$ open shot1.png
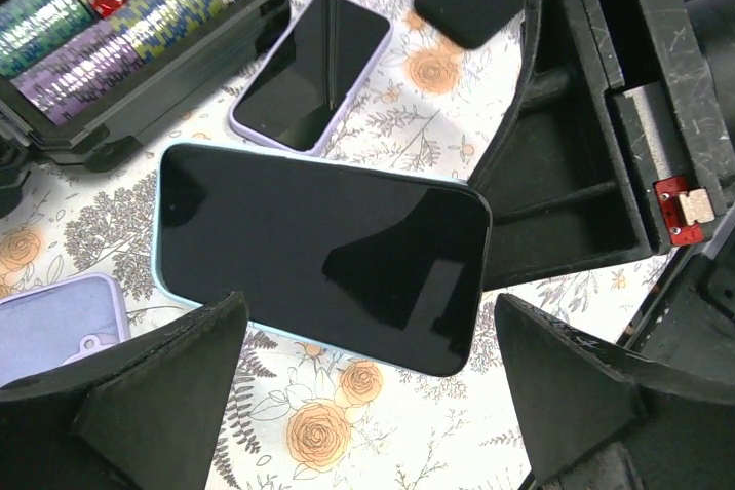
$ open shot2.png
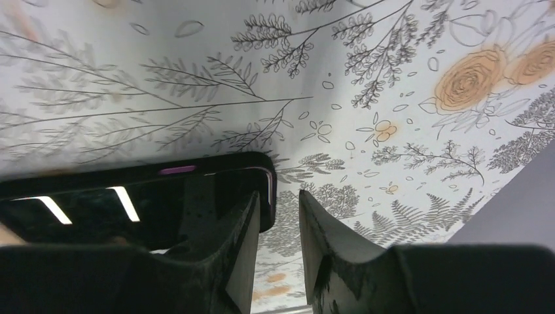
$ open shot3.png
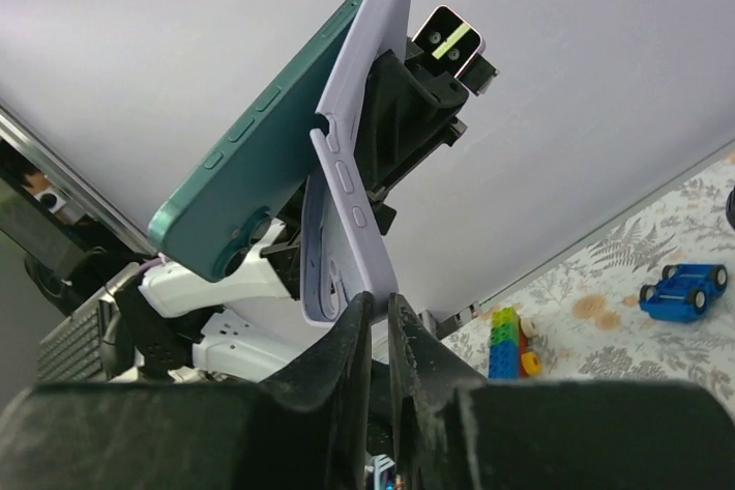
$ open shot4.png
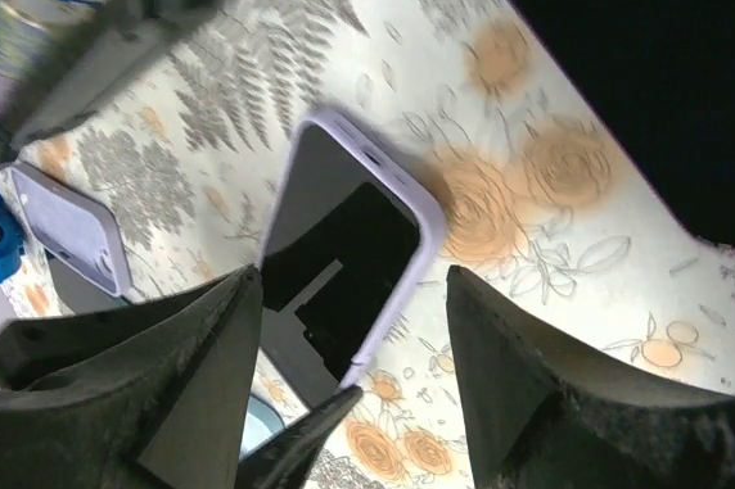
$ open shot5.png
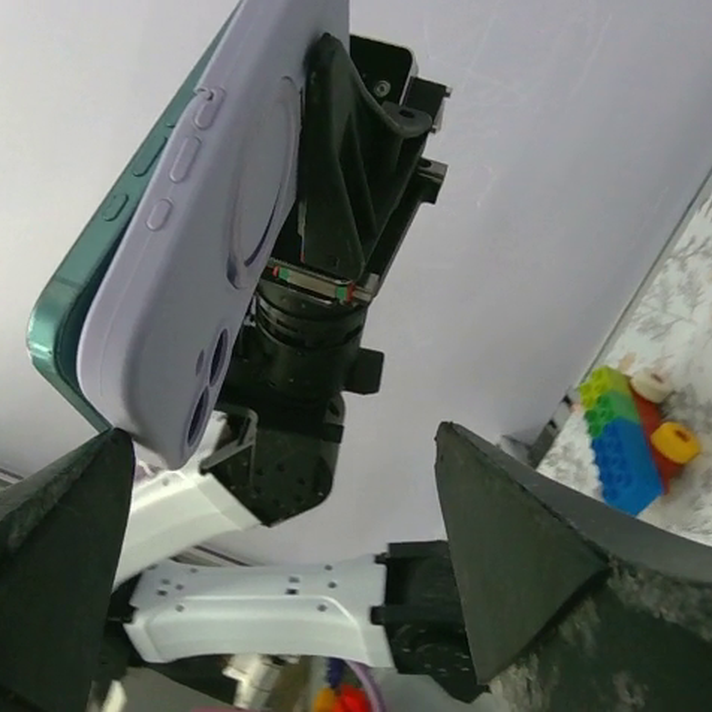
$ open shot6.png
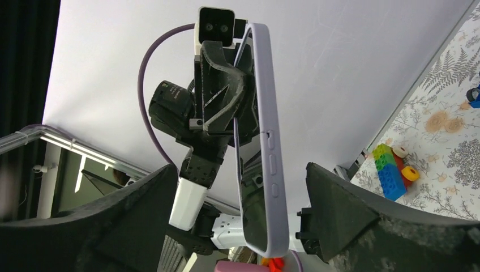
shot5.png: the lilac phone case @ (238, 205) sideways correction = Left 0.4 in
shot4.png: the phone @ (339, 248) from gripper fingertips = 3.5 in
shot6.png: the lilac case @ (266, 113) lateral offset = Right 0.6 in
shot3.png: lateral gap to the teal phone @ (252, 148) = Left 1.9 in
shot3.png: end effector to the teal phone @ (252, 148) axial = 2.0 in
